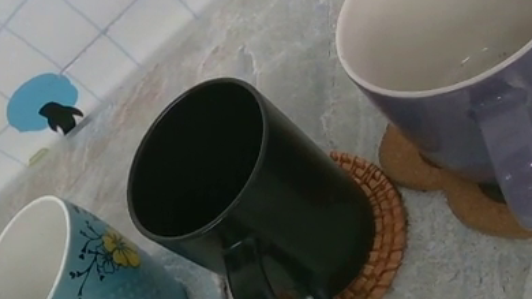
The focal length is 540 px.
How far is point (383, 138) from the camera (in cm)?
28.6
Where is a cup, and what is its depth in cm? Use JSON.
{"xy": [70, 294], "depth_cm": 24.7}
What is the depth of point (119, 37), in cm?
53.3
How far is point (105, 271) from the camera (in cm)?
26.3
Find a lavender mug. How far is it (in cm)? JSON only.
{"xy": [474, 32], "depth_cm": 24.7}
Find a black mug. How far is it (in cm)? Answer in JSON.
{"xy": [298, 219], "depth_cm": 22.4}
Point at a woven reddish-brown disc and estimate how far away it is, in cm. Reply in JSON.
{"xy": [370, 284], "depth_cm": 25.5}
